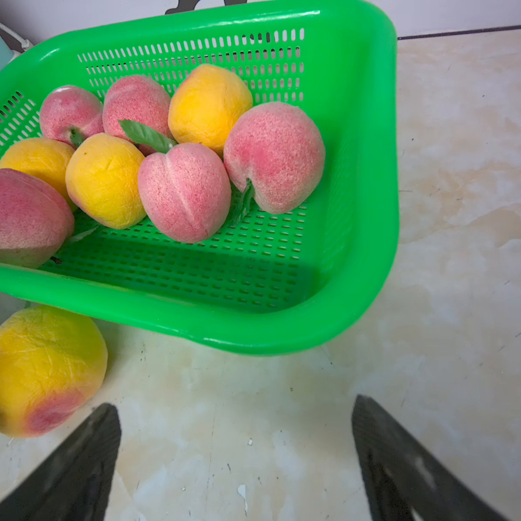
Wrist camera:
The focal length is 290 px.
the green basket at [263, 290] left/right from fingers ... 2.0 centimeters right
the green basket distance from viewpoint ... 23.3 centimeters
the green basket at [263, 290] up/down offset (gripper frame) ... 4.1 centimeters down
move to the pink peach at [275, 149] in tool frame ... 2.6 centimeters right, then 5.7 centimeters up, then 15.5 centimeters forward
